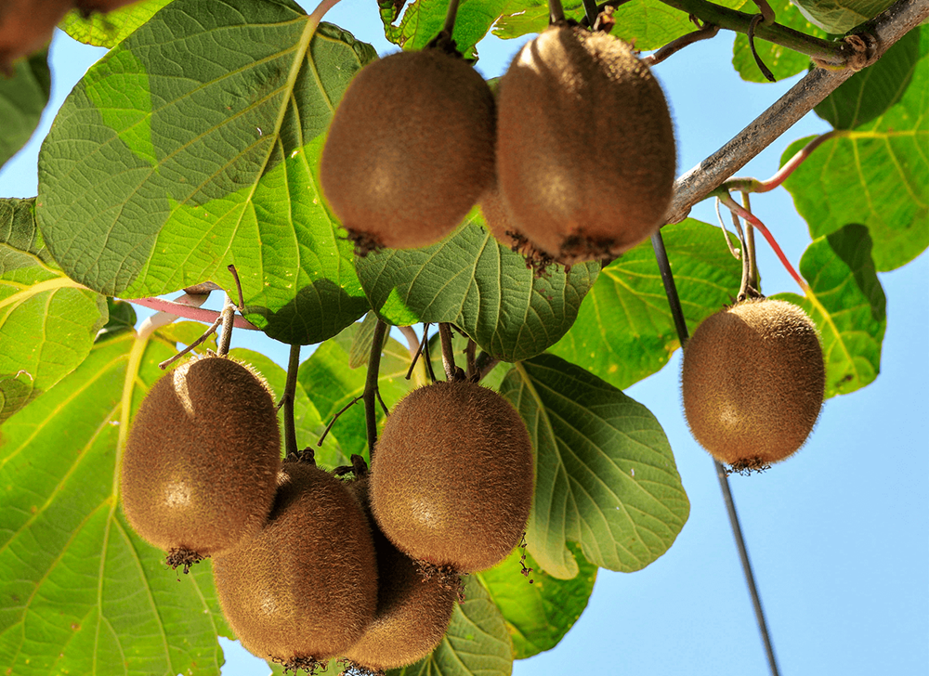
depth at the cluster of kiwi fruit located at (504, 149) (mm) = 297
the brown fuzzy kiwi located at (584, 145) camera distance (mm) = 287
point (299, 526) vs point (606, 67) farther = point (299, 526)
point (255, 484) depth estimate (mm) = 409
